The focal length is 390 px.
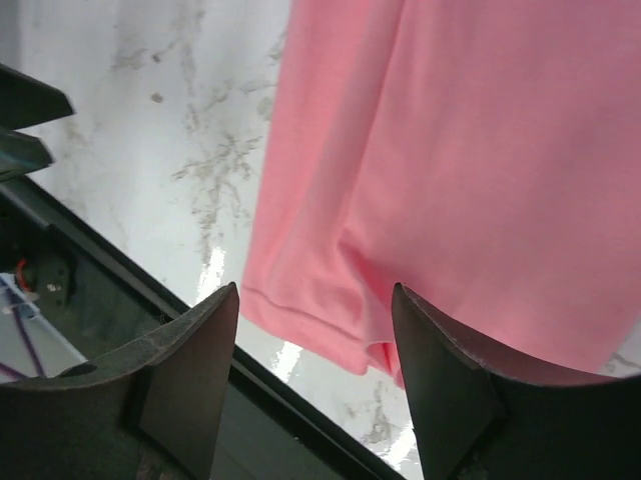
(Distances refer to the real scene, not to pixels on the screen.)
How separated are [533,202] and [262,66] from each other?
0.160 meters

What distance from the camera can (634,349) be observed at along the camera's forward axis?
0.170 meters

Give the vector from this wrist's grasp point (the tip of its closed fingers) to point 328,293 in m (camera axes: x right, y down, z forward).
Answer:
(0.008, 0.011, 0.090)

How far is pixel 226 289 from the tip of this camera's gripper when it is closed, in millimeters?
32

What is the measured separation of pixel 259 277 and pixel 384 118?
12.9 centimetres

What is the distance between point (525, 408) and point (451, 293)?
154mm

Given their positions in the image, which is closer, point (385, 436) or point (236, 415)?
point (385, 436)

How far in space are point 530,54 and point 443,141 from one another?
48mm

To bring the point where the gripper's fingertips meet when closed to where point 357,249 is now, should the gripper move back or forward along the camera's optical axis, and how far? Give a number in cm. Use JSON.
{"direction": "forward", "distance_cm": 7.4}

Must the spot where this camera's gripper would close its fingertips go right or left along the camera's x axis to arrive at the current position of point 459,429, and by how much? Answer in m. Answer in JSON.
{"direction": "right", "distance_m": 0.031}

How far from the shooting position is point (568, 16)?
0.151 m

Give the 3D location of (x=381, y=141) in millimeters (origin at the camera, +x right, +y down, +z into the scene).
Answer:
(32, -51, 201)

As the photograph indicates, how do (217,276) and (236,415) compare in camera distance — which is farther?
(236,415)

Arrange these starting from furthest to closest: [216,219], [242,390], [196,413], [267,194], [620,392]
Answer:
1. [242,390]
2. [216,219]
3. [267,194]
4. [196,413]
5. [620,392]

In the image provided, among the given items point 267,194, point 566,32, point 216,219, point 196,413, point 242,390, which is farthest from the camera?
point 242,390

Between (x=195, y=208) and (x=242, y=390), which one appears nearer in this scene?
(x=195, y=208)

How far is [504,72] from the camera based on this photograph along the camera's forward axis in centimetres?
16.7

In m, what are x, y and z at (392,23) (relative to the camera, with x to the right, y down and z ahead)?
(0.035, -0.103, 0.184)

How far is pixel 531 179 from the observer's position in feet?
0.565

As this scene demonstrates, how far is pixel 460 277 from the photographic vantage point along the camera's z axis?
19.9 cm

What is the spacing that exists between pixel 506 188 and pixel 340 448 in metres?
0.208

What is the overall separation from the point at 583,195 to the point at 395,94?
0.312ft

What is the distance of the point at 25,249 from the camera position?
395 mm

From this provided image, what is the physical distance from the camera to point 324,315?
0.802ft

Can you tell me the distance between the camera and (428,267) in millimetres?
206

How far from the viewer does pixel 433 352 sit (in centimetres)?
9.9

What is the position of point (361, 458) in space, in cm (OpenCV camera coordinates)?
(2.9, 14.9, 26.6)
